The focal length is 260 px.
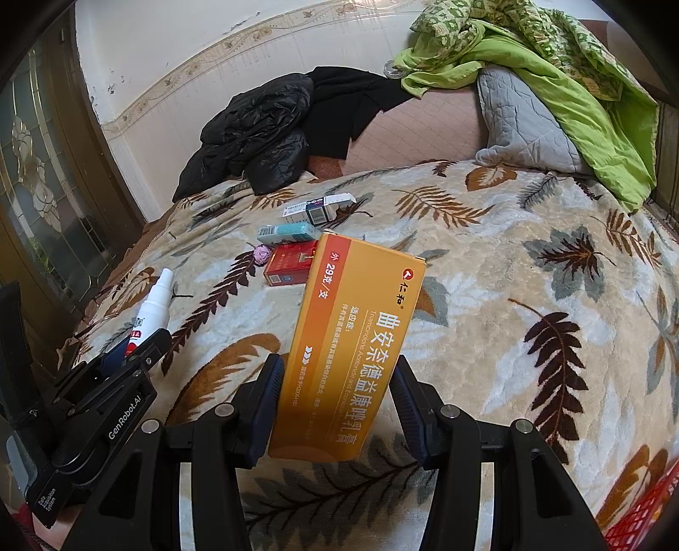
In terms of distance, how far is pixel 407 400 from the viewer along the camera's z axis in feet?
0.293

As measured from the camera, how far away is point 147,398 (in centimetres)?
11.2

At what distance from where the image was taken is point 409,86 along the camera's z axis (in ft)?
1.640

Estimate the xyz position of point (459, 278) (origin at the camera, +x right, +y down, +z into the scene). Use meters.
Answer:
(0.128, -0.015, 0.247)

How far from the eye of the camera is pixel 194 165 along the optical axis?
664 mm

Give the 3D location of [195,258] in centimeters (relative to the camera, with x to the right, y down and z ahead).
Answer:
(-22.1, -5.5, 36.8)

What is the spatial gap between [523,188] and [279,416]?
1.656 feet

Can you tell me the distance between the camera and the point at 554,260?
8.62 inches

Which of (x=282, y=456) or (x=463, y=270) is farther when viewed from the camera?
(x=463, y=270)

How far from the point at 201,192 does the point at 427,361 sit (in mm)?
751

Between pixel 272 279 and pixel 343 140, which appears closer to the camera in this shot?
pixel 272 279

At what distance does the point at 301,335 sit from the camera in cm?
10.3

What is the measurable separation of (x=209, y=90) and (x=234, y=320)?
37.20 inches

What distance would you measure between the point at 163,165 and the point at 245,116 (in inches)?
24.45

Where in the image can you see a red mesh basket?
(637,521)

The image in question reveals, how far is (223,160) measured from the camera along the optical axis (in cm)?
59.1

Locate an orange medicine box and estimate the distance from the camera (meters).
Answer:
(352,348), 0.106 meters

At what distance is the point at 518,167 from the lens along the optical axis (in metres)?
0.411

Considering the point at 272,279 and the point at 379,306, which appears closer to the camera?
the point at 379,306
